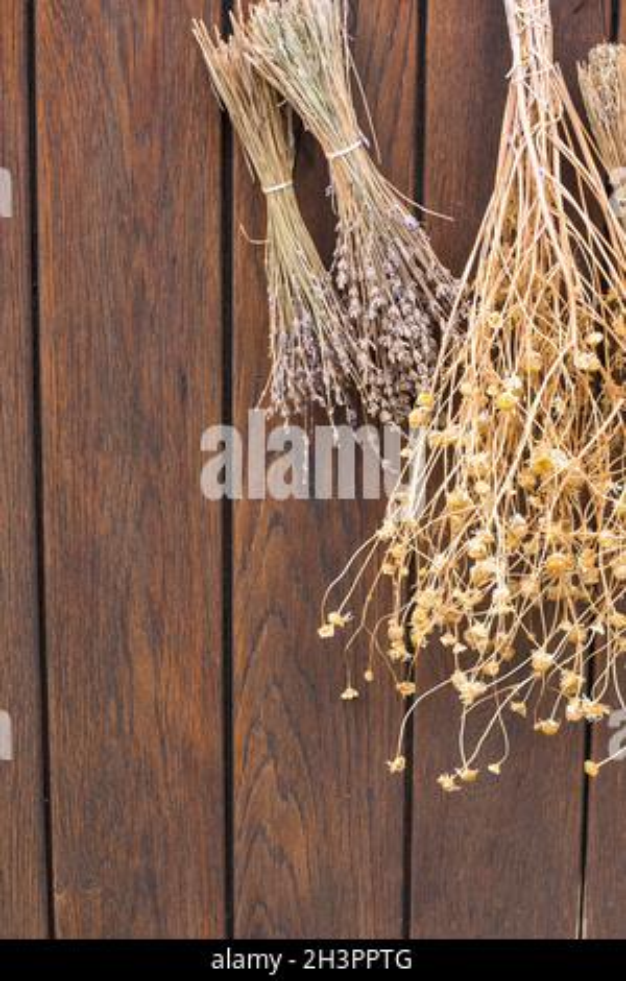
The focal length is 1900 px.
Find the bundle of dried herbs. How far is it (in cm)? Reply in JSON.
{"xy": [291, 247], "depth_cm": 130.5}
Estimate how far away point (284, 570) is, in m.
1.373
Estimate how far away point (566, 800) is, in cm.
139.9
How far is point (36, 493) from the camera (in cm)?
136.4
